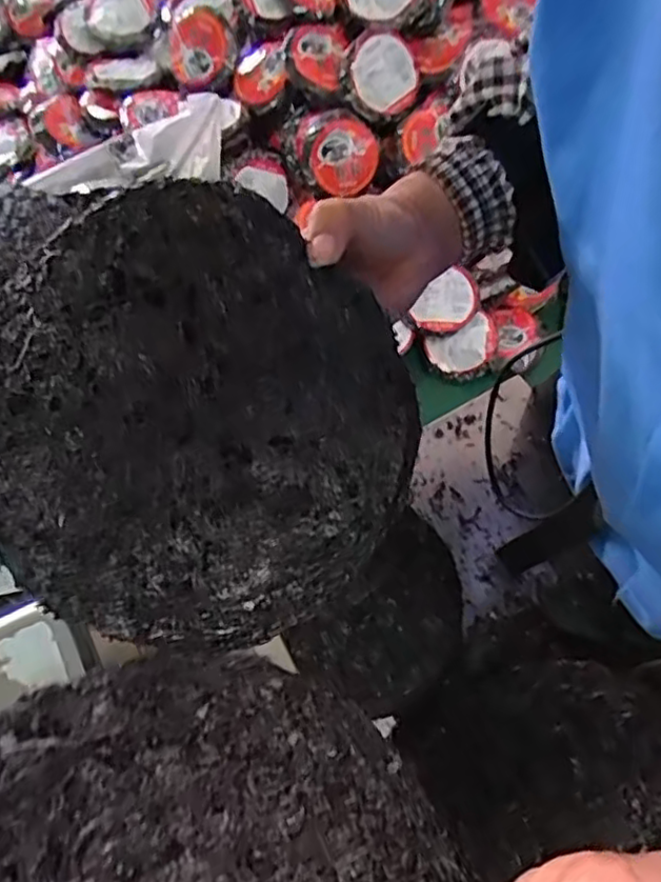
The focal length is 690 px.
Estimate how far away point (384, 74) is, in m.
1.426
